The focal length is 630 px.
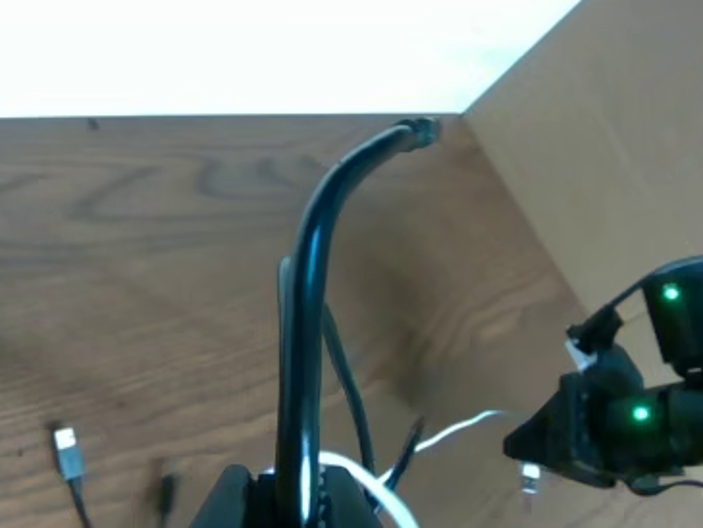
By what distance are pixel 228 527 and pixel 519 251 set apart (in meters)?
0.910

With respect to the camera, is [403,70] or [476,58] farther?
[476,58]

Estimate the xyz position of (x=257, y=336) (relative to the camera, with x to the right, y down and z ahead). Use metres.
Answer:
(-0.089, 0.067, 0.578)

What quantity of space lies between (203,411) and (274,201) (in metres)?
0.266

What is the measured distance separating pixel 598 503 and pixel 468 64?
0.601 metres

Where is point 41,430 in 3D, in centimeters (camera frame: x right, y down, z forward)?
(-22.0, 11.8, 42.0)

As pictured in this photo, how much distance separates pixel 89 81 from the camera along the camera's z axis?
553 mm

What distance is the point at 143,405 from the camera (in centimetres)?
47.6

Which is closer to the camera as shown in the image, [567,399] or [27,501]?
[27,501]

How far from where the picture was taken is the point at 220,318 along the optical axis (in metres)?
0.563

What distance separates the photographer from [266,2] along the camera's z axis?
1.917ft

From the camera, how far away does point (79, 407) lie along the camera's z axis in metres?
0.444

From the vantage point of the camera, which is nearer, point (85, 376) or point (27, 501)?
point (27, 501)

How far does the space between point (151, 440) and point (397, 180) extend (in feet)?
1.662

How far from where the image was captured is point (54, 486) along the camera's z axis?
0.407 meters

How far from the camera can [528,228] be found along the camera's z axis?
1.002m

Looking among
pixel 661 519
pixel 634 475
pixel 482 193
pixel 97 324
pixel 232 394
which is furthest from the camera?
pixel 482 193

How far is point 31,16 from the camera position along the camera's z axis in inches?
18.05

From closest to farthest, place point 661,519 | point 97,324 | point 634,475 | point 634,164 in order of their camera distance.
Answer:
point 634,475, point 97,324, point 661,519, point 634,164

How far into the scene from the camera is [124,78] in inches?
22.47

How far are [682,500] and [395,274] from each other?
505 mm

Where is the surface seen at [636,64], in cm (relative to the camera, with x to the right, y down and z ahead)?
(37.7, -26.6, 87.9)

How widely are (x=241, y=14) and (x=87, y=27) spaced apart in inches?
5.73
